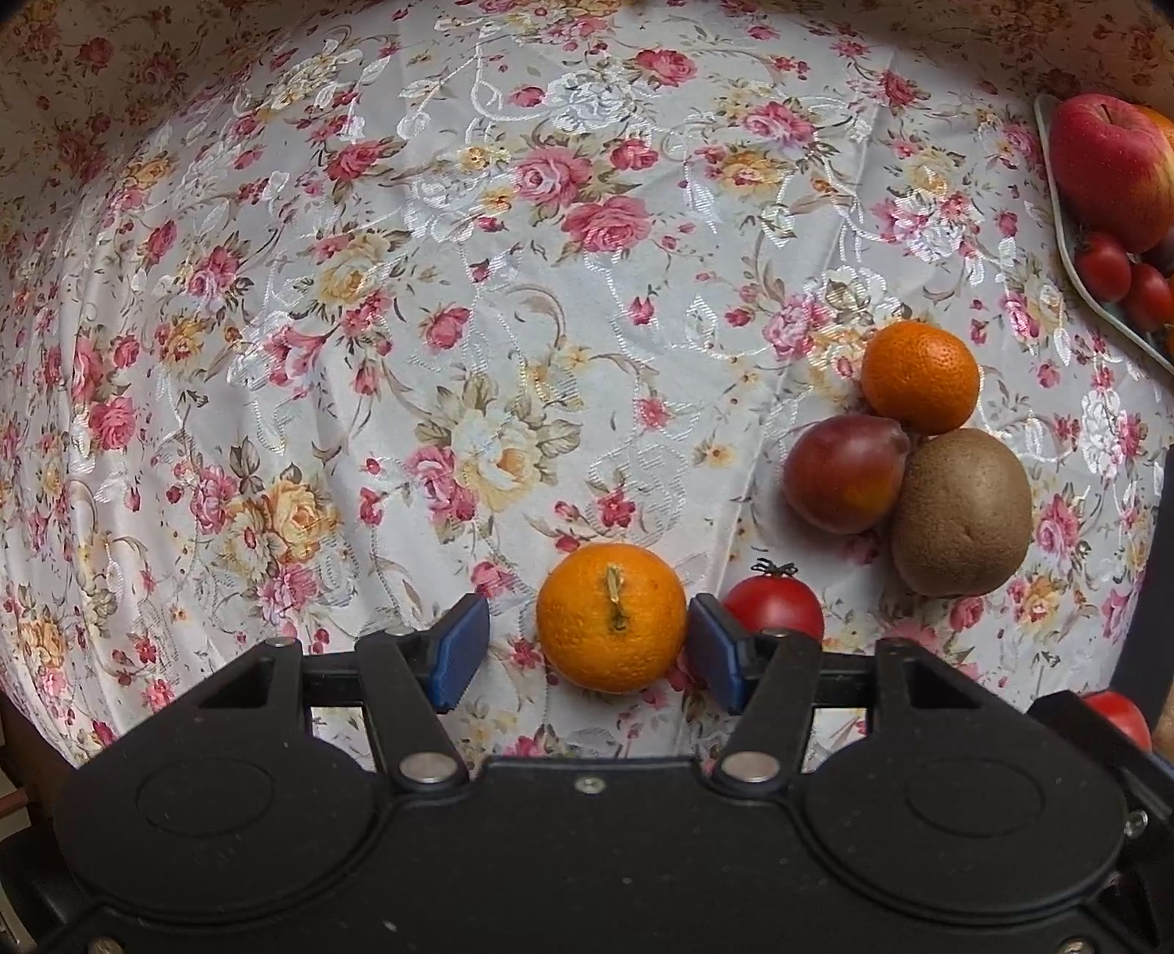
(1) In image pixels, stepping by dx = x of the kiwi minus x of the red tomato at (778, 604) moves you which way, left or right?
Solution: right
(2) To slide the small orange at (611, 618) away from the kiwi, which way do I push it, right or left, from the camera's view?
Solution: left
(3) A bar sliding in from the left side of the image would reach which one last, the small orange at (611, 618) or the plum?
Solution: the plum
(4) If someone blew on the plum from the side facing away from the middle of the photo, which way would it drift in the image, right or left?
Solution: left
